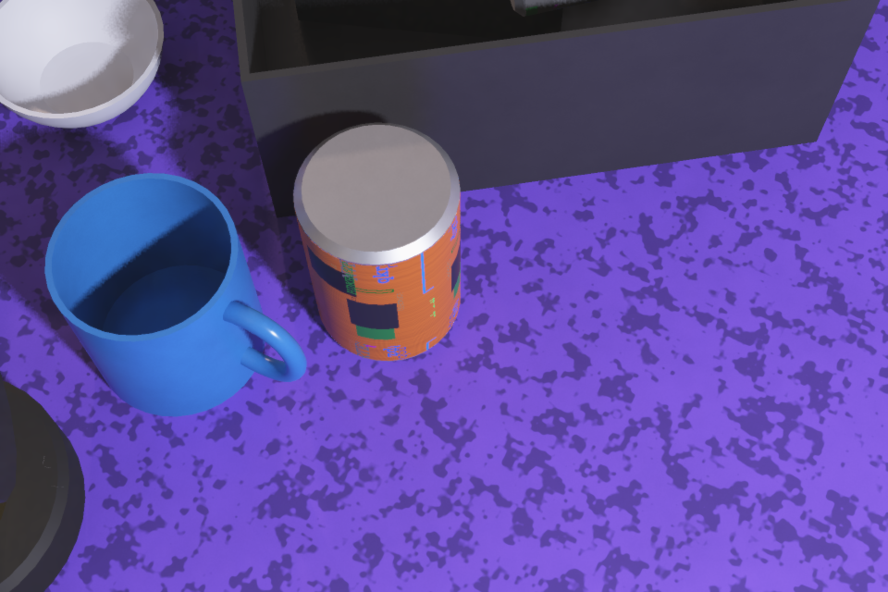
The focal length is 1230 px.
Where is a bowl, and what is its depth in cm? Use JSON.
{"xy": [77, 58], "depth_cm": 71.0}
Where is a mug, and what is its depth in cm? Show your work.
Location: (155, 283)
Endpoints: (103, 185), (219, 404)
Size in the image = √((219 − 103)² + (404 − 185)²) = 248 px
Physical size ≈ 12.1 cm
Distance from the camera = focal length × physical size ÷ size in the image = 1230 × 12.1 ÷ 248 = 60.0 cm
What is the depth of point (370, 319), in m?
0.578
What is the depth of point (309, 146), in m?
0.610
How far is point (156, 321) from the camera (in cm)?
63.2
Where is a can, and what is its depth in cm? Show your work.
Location: (382, 239)
Endpoints: (302, 242), (460, 242)
Size in the image = 460 − 302 = 158 px
Physical size ≈ 7.1 cm
Distance from the camera = focal length × physical size ÷ size in the image = 1230 × 7.1 ÷ 158 = 55.3 cm
